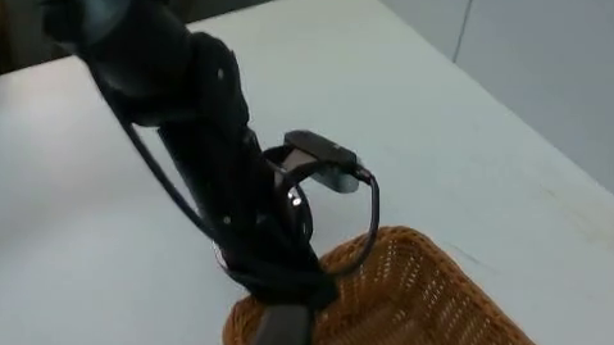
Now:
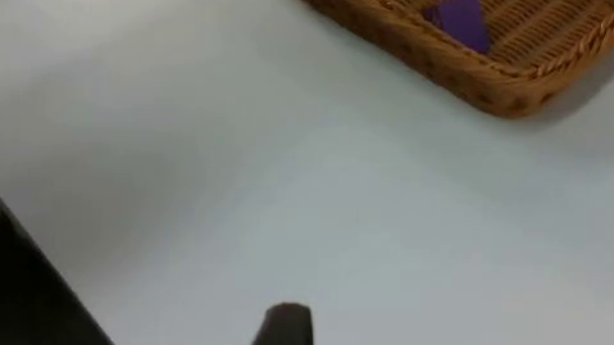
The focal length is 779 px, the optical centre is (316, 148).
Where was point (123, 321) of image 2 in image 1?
out of view
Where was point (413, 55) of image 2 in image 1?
out of view
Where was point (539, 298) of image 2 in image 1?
out of view
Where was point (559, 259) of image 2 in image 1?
out of view
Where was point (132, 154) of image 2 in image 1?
out of view
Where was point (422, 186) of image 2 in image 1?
out of view
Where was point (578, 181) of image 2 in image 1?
out of view
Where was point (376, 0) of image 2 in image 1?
out of view
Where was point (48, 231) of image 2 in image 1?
out of view
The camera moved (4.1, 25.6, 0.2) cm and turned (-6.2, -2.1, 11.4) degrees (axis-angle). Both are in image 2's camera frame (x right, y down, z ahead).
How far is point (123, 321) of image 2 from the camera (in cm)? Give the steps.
In image 1: out of view, so can't triangulate
Depth ≈ 44.2 cm
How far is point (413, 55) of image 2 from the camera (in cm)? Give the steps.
In image 1: out of view, so can't triangulate
Depth ≈ 53.9 cm
